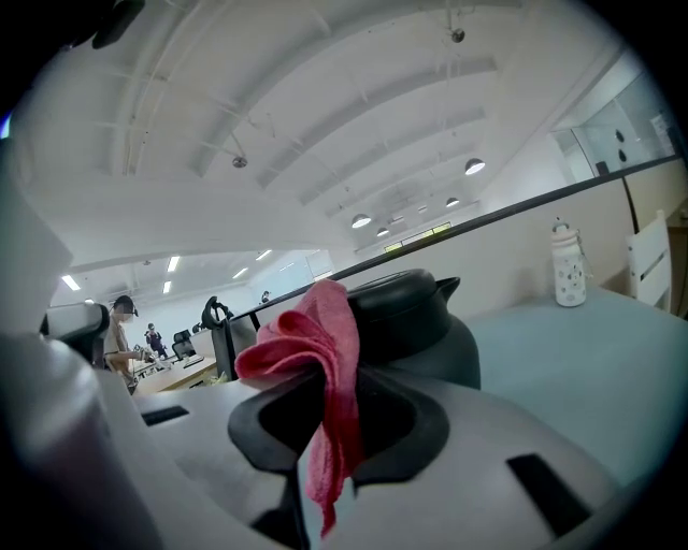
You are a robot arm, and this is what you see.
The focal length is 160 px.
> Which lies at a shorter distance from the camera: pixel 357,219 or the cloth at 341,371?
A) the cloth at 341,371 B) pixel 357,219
A
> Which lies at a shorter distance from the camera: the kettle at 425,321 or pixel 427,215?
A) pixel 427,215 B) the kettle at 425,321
B
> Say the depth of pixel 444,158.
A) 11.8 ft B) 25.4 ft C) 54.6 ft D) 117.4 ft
A
